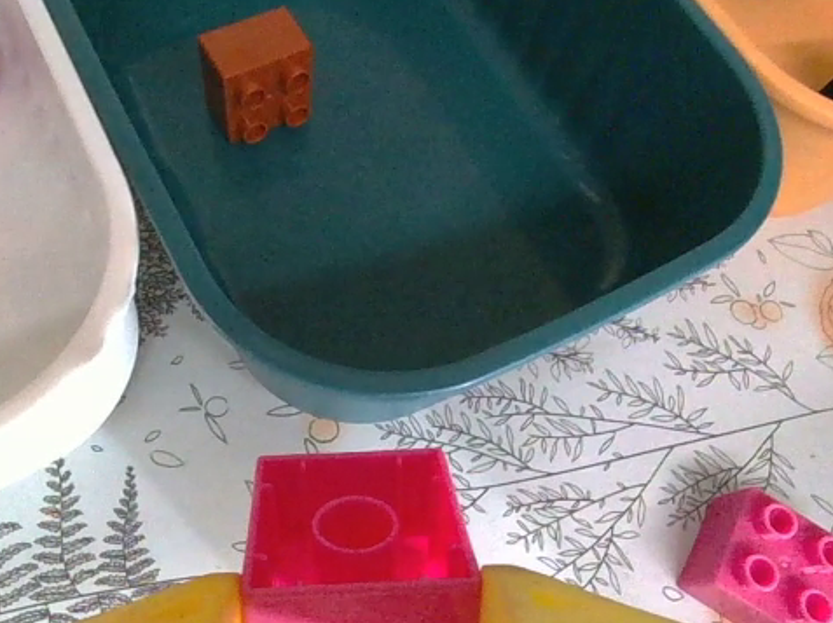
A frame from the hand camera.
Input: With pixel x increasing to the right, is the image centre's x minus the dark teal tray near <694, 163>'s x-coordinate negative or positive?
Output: negative
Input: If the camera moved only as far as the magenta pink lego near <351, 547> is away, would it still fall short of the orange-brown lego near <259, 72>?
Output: yes
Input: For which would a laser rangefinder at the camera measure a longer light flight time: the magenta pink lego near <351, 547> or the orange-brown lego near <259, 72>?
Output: the orange-brown lego
